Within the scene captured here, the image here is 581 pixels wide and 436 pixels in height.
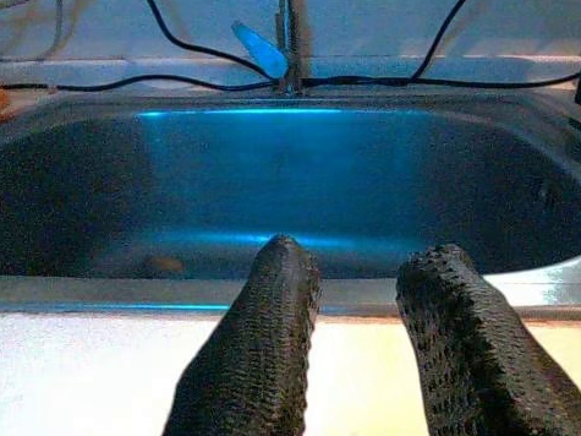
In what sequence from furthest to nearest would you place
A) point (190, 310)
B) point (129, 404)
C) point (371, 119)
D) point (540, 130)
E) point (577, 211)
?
point (371, 119) > point (540, 130) > point (577, 211) > point (190, 310) > point (129, 404)

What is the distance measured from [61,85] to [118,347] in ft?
1.728

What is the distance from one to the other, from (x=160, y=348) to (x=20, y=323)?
0.187ft

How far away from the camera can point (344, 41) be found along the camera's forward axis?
1.815 feet

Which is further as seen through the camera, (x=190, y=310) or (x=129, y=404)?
(x=190, y=310)

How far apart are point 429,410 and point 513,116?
1.368 feet

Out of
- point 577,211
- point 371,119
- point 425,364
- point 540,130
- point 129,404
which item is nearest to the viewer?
point 425,364

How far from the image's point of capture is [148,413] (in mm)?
144

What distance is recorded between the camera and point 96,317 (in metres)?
0.181

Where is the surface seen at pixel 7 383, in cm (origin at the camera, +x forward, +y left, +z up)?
(15.7, 8.8, -5.2)

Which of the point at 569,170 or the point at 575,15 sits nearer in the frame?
the point at 569,170

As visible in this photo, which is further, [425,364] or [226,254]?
[226,254]

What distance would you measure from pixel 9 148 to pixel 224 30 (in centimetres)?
25.0

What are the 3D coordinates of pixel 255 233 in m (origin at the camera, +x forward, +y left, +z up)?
(0.549, 0.039, -0.017)

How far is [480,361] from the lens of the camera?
0.064 meters

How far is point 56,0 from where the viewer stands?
22.18 inches

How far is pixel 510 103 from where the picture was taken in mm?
470

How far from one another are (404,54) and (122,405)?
502mm

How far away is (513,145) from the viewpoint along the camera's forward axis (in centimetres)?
40.1

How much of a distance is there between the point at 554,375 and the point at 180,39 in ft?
1.867

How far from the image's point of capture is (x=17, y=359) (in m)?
0.167

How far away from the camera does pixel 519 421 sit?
2.23 inches

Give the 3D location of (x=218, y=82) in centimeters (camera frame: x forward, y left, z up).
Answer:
(57.6, 8.3, 15.6)
